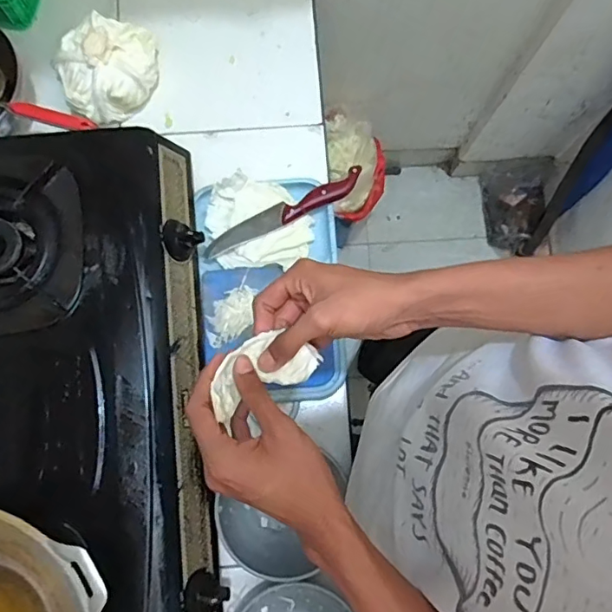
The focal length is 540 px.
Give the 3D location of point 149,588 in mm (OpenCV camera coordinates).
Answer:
(-167, 301, 566)

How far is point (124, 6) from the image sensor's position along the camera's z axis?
880 millimetres

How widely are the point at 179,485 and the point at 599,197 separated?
125.1 cm

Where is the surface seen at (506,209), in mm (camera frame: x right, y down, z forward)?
(606, -292, 1645)

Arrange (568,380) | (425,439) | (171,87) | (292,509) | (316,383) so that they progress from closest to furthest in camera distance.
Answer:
(568,380) → (292,509) → (425,439) → (316,383) → (171,87)

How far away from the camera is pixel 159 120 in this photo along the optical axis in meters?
0.808

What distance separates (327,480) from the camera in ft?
1.287

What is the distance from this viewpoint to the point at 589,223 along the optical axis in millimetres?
1432

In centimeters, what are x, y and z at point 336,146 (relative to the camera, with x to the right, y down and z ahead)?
(6.9, -36.5, 123.5)

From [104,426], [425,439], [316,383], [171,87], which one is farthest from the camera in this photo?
[171,87]

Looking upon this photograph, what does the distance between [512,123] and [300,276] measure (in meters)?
1.127

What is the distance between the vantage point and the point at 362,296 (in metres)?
0.409

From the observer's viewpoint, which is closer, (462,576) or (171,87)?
(462,576)

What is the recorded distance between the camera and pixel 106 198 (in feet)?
2.137

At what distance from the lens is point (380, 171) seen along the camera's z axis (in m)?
1.289

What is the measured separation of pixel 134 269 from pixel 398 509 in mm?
395

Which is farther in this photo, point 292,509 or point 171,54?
point 171,54

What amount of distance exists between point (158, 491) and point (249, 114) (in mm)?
545

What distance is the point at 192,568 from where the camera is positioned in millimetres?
610

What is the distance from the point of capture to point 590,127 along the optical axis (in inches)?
56.37

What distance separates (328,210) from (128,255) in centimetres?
28.1

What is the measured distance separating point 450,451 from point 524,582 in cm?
11.8

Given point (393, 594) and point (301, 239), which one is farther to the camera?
point (301, 239)
